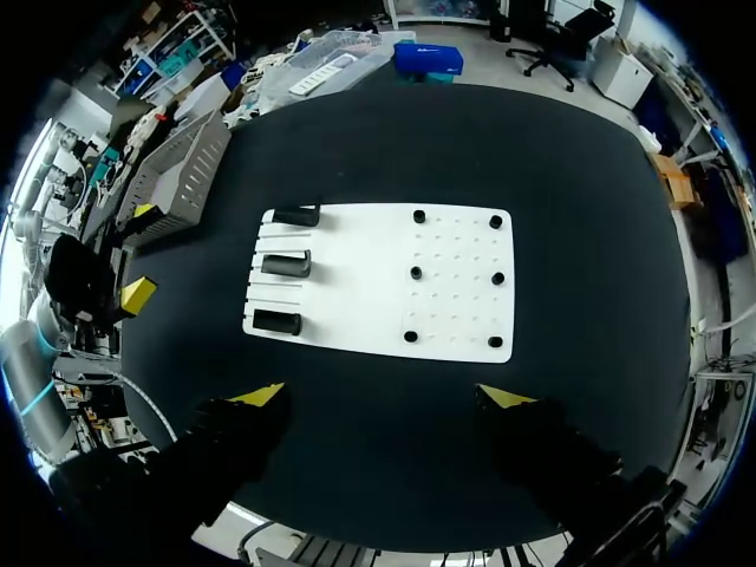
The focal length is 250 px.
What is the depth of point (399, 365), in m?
0.24
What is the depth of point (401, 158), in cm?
27.7
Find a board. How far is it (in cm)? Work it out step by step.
Location: (390, 285)
Endpoints: (376, 353), (387, 203)
Apparent size = √((387 − 376)² + (353 − 203)²) = 150 px
Physical size ≈ 15.8 cm
Depth = focal length × physical size ÷ apparent size = 250 × 15.8 ÷ 150 = 26.3 cm
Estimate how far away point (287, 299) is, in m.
0.26
